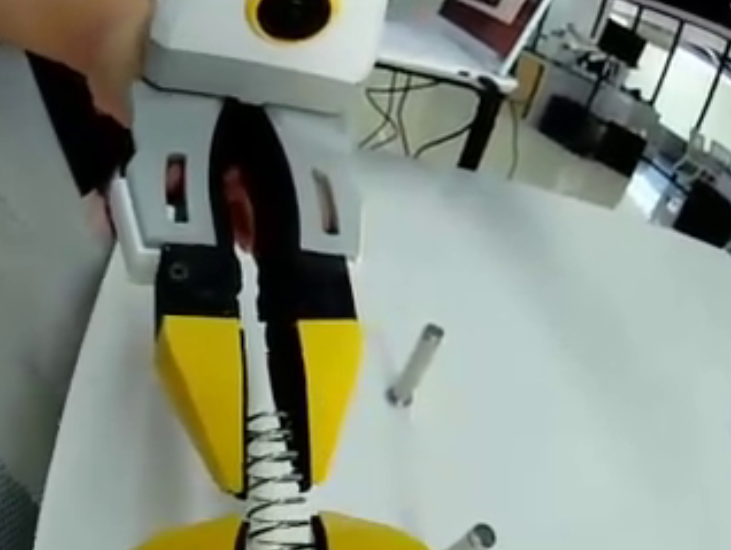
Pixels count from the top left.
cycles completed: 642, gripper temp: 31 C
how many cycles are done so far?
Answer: 642 cycles
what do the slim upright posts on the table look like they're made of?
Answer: They look like they're made of shiny metal.
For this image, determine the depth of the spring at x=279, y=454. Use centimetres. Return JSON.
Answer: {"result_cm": 12.6}
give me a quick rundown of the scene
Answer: A gripper with yellow and black fingers is over a white tabletop, with a coil spring at its fingertips. A couple of slim cylindrical posts stand on the table to the right. The background looks like an office or lab, with another table, loose cables and large windows.
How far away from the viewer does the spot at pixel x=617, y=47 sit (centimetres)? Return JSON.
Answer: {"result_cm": 406.8}
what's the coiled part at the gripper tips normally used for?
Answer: It's normally used to absorb shock or push parts back into place when compressed.
